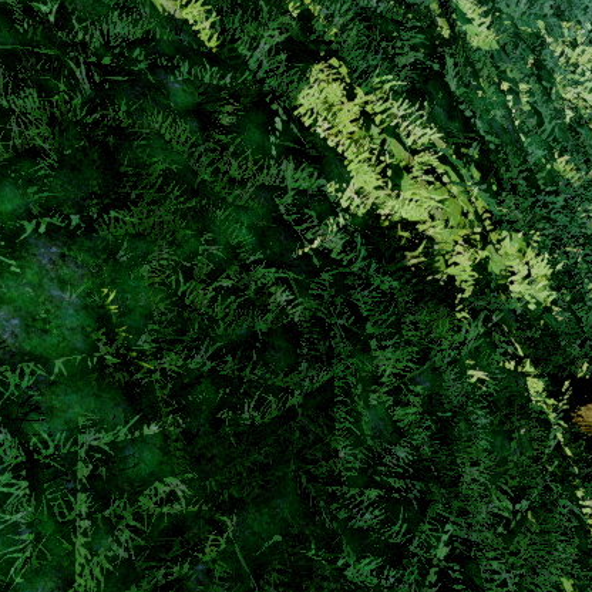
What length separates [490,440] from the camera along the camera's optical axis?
5.14 m

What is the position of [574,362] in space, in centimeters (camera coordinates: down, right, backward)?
(95, 397, -685)

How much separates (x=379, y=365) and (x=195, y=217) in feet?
7.61

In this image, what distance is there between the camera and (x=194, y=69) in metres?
4.50

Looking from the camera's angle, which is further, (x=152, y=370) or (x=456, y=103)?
(x=456, y=103)

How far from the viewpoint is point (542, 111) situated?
8.84 m

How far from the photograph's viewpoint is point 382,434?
14.8 feet

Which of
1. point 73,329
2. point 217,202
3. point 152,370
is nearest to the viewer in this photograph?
point 73,329

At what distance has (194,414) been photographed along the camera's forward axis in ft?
11.5

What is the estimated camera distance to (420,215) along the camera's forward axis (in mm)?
5888

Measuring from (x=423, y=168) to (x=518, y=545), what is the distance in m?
4.49

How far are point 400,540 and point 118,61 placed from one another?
16.5 ft

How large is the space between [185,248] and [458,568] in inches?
154

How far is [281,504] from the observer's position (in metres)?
3.71

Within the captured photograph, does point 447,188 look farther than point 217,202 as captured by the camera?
Yes

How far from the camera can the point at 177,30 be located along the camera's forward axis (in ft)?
14.8

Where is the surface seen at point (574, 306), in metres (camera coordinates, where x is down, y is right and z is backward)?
(0.16, 4.23, -7.28)

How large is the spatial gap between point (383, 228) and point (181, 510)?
11.5 ft

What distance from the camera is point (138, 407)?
3300 mm

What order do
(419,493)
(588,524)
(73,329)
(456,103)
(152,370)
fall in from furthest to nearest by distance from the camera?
(456,103), (588,524), (419,493), (152,370), (73,329)

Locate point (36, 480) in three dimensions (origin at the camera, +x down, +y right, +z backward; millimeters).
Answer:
(1185, -1675, -2820)

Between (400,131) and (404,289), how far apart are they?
2.29 metres

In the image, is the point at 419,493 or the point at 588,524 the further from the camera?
the point at 588,524
